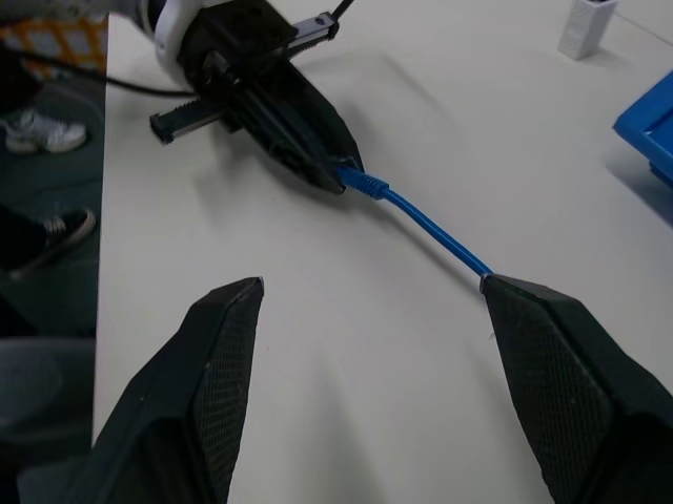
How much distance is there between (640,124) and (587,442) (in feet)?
0.738

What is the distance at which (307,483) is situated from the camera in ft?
0.525

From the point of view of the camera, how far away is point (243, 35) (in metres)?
0.203

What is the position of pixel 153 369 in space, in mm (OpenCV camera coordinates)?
(-28, 18, 65)

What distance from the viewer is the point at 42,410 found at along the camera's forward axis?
0.272 metres

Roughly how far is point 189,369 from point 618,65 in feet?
1.214

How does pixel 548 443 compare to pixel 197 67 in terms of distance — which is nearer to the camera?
pixel 548 443

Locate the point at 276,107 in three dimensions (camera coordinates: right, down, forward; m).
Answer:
(-0.029, -0.076, 0.212)

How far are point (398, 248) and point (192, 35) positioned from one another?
0.154 metres

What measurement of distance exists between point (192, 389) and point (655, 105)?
0.885 ft

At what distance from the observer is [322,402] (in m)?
0.176

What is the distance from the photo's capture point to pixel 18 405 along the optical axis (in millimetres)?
270

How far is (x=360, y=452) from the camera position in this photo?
16.5 cm

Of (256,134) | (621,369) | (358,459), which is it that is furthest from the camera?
(256,134)

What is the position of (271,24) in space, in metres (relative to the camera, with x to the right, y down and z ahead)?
(-0.032, -0.120, 0.213)

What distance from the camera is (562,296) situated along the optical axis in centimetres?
7.8

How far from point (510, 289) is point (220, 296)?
61 millimetres

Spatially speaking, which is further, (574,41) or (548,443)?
(574,41)

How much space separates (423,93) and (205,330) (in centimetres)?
27.1

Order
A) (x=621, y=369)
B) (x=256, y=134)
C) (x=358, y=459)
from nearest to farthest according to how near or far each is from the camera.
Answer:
(x=621, y=369)
(x=358, y=459)
(x=256, y=134)

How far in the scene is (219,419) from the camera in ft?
0.223

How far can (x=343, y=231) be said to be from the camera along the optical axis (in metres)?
0.225

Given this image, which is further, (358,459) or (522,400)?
(358,459)
